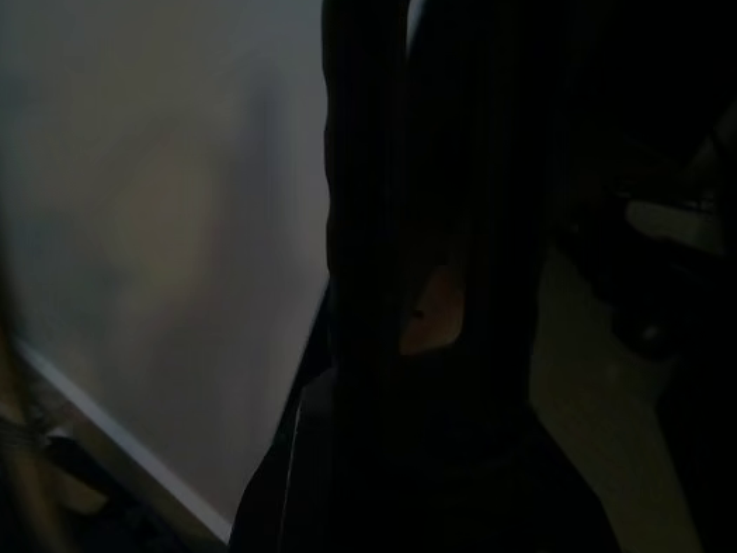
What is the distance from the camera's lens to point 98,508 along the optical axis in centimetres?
74.4

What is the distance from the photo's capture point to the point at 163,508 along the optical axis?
0.764m

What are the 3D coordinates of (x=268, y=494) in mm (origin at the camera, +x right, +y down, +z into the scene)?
(-13, 27, 70)

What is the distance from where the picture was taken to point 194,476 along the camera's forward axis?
0.723m

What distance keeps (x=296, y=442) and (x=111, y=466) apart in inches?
32.76

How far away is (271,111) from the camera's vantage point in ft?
1.265

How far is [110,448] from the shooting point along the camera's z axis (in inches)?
31.34

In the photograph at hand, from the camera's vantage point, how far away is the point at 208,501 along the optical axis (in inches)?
28.84

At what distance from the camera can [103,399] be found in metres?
0.773

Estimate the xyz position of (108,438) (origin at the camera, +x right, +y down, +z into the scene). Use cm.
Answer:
(-37.7, 23.4, 80.0)

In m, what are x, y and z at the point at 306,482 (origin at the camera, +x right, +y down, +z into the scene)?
(-0.008, 0.025, 0.069)

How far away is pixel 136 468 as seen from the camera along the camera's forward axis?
2.575 ft

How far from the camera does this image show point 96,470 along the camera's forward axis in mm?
772
